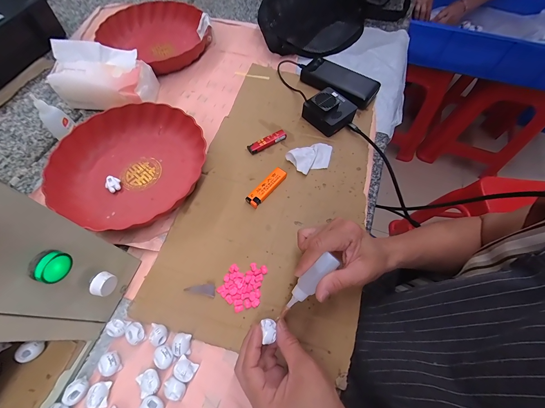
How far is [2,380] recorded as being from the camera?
11.52 inches

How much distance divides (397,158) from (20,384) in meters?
1.63

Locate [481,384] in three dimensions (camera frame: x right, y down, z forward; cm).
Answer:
(17.1, 14.9, 20.7)

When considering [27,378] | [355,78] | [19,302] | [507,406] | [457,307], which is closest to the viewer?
[507,406]

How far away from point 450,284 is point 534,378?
4.02 inches

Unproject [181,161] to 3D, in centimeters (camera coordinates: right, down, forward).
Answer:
(-16.1, -7.5, 44.4)

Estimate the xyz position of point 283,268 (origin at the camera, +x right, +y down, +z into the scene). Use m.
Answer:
(0.016, 0.092, 0.361)

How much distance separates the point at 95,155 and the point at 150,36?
39.6 cm

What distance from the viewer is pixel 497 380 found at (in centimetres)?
19.8

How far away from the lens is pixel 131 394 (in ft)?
0.97

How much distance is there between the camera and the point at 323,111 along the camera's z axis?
0.46m

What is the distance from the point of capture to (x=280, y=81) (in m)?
0.54

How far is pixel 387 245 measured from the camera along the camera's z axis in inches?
12.42

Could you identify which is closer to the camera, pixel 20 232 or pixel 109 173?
pixel 20 232

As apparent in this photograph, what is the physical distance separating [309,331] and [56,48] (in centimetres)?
64.7

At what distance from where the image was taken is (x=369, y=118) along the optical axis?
0.51 metres

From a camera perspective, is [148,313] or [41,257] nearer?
[41,257]

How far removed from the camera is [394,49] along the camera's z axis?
0.59 m

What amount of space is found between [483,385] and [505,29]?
1763 millimetres

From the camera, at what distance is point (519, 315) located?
21.3 centimetres

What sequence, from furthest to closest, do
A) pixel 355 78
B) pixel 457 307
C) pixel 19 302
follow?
pixel 355 78 → pixel 457 307 → pixel 19 302

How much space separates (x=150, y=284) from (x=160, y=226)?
0.09 metres

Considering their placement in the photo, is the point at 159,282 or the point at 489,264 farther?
the point at 159,282
